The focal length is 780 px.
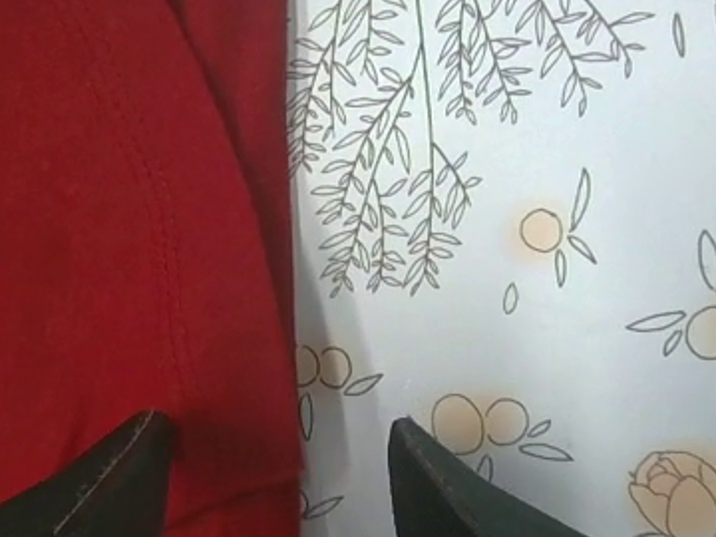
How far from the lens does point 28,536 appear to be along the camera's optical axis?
0.266ft

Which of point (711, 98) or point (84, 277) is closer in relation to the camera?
point (711, 98)

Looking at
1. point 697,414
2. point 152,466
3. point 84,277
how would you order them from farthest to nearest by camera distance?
1. point 84,277
2. point 697,414
3. point 152,466

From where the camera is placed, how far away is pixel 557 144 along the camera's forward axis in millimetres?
159

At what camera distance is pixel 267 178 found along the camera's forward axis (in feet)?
0.558

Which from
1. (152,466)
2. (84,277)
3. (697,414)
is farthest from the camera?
(84,277)

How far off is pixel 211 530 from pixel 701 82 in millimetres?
130

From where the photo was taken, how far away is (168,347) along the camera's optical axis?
0.162 metres

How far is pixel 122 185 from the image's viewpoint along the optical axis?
0.558ft

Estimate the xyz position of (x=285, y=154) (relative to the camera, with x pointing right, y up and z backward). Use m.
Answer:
(-0.016, 0.025, -0.174)

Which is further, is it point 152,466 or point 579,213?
point 579,213

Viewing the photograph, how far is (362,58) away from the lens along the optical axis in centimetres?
17.0

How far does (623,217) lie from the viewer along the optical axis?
155mm

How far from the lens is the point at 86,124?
0.565 ft

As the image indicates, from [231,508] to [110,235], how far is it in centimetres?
6.6

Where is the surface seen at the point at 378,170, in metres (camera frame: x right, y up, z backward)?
(0.004, 0.021, -0.169)

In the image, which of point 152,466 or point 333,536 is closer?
point 152,466

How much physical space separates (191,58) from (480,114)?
2.43 inches

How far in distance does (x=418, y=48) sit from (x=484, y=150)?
0.083 feet

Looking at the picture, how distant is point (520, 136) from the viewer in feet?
0.527

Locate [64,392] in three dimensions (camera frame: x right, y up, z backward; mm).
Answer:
(-67, -28, -170)
